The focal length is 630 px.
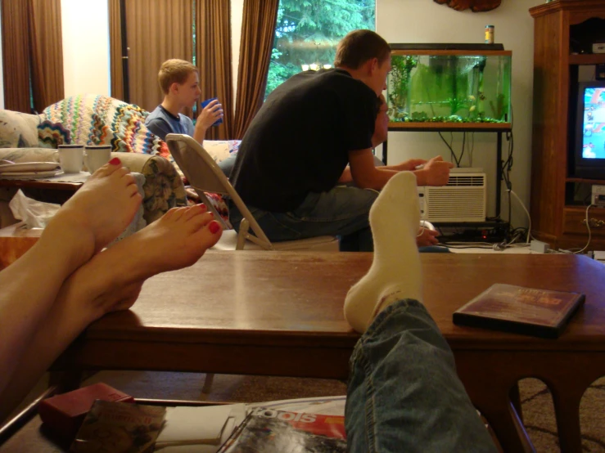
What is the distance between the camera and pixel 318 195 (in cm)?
204

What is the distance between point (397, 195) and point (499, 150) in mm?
3805

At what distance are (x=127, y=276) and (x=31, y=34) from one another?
14.4 ft

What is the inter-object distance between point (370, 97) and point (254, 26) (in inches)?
114

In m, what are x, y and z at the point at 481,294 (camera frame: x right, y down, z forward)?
(0.27, 0.10, 0.94)

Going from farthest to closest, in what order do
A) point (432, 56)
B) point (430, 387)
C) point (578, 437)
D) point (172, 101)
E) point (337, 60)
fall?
1. point (432, 56)
2. point (172, 101)
3. point (337, 60)
4. point (578, 437)
5. point (430, 387)

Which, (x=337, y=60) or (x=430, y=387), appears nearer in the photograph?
(x=430, y=387)

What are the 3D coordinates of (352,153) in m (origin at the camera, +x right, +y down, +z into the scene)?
(0.17, -0.25, 2.10)

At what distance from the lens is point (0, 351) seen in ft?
2.43

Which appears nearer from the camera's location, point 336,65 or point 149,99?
point 336,65

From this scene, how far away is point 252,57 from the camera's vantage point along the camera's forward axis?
4.74 m

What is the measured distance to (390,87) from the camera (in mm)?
4586

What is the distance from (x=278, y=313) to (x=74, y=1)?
4.69m

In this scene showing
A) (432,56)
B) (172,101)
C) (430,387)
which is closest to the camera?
(430,387)

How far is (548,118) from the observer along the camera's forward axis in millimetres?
4180

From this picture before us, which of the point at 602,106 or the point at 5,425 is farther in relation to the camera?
the point at 602,106

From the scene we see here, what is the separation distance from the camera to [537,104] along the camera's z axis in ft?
14.3

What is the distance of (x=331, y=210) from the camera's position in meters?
2.03

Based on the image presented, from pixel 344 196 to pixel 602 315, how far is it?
3.97 feet

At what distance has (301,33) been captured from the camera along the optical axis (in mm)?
5047

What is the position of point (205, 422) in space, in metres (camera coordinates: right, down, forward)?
(-0.15, 0.31, 1.00)

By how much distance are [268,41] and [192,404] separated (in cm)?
397

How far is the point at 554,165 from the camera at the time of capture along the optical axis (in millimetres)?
4051
